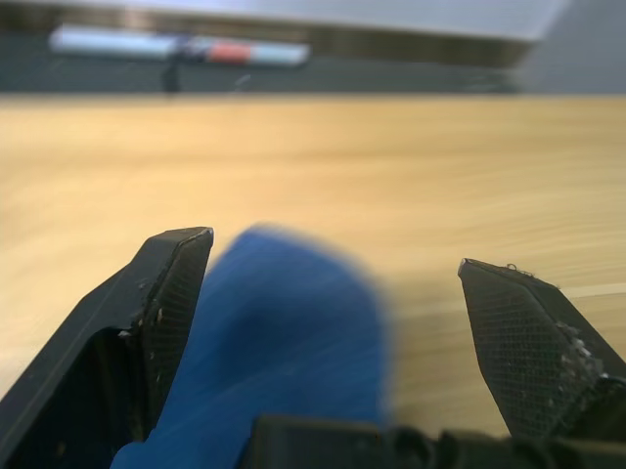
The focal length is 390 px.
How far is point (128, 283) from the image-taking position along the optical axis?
0.068 m

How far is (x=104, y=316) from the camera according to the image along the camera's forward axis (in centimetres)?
6.2

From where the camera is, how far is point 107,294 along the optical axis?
0.066 m

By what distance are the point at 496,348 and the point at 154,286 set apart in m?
0.073

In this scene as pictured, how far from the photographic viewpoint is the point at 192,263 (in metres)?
0.085

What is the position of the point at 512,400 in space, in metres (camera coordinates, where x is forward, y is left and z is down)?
(0.077, -0.040, 0.034)

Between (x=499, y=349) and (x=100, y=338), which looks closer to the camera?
(x=100, y=338)

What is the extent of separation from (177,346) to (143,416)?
0.014 meters

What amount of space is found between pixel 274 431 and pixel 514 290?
2.26 inches

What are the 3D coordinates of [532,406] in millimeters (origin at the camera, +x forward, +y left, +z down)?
(71, -41, 33)

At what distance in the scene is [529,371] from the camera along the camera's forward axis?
72 mm

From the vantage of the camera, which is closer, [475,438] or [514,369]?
[475,438]

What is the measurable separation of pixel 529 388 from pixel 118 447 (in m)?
0.076

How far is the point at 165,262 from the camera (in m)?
0.073

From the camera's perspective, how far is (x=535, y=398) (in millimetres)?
70

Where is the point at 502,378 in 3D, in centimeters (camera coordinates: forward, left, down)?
(8.1, -4.0, 3.1)

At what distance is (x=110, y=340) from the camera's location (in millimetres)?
60

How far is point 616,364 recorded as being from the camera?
60 millimetres

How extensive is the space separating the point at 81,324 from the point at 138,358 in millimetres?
10
